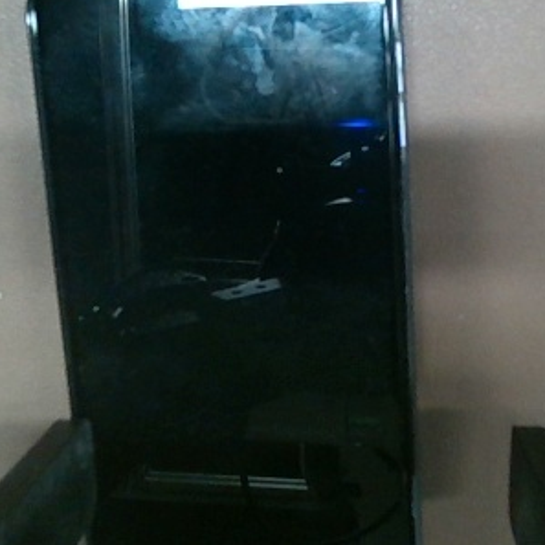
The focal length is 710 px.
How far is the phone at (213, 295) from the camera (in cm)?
14.3
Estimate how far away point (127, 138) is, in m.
0.136
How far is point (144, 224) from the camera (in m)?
0.139
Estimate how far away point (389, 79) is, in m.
0.133
